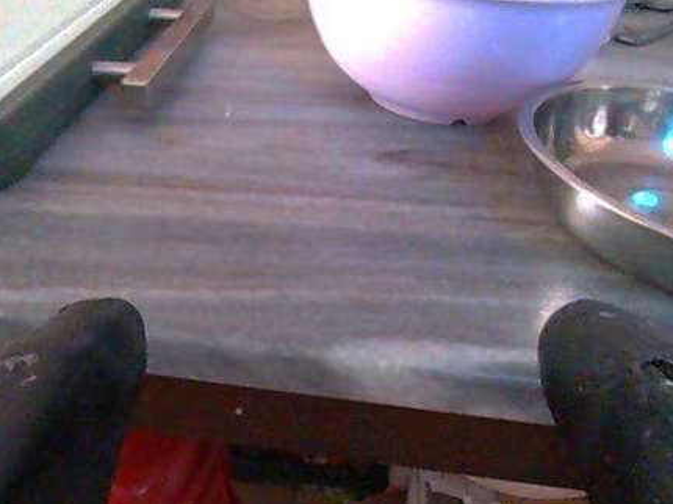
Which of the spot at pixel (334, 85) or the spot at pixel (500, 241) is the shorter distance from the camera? The spot at pixel (500, 241)
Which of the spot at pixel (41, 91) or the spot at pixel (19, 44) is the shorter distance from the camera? The spot at pixel (41, 91)
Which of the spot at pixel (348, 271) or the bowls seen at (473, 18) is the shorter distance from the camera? The spot at pixel (348, 271)
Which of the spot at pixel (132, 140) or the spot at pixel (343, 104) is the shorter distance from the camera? The spot at pixel (132, 140)
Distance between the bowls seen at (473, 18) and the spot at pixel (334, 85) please 100 millimeters
